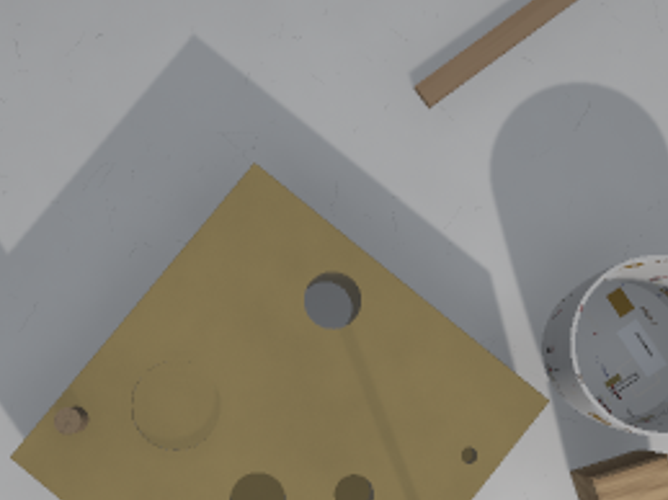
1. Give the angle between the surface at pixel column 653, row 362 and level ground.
0 degrees
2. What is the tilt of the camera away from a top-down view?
9 degrees
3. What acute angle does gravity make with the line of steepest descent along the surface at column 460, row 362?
90 degrees
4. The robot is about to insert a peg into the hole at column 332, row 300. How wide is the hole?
1.0 in
